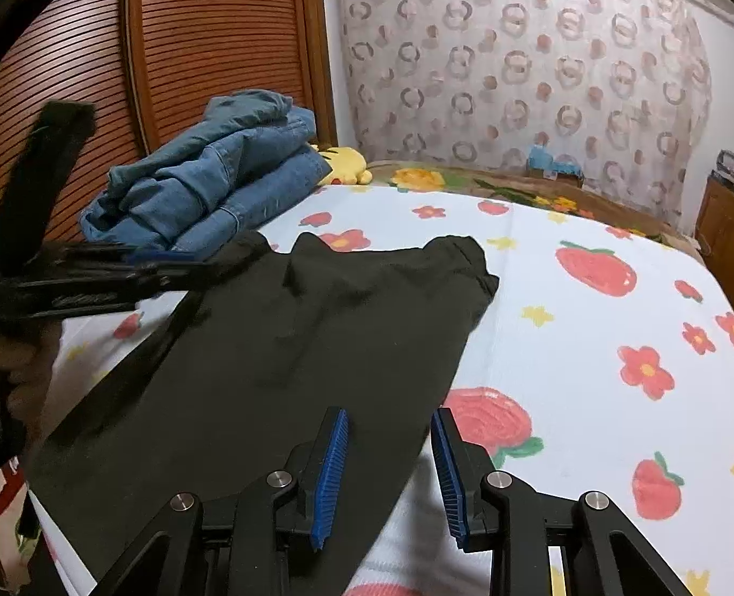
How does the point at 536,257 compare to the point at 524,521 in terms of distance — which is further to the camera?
the point at 536,257

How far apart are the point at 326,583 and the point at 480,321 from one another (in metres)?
0.156

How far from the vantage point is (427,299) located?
199 mm

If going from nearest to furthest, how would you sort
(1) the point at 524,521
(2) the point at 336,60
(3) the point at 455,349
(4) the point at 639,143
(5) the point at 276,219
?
1. (1) the point at 524,521
2. (3) the point at 455,349
3. (5) the point at 276,219
4. (4) the point at 639,143
5. (2) the point at 336,60

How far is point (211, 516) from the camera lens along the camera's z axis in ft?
0.209

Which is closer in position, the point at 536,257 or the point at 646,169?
the point at 536,257

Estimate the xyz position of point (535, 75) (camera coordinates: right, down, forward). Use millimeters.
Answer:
(843, -1208, 1304)

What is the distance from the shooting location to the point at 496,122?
1.577 m

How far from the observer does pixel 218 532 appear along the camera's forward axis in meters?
0.060

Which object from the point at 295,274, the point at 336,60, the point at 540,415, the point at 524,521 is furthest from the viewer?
the point at 336,60

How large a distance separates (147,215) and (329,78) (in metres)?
1.914

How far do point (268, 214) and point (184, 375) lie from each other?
0.746 feet

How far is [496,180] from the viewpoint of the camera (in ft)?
3.824

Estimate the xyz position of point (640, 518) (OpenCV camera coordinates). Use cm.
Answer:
(11.1, 8.7, 7.8)

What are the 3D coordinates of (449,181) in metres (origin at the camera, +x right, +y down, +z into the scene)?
(0.297, -0.435, 1.162)

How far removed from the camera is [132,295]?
0.476 ft

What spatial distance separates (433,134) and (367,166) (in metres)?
0.766

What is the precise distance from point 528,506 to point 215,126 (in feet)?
1.250

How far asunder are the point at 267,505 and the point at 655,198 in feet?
6.777

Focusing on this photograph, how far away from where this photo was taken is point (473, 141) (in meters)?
1.706

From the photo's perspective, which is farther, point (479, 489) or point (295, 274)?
point (295, 274)

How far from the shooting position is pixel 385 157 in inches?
80.17

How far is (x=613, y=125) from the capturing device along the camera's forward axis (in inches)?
47.93
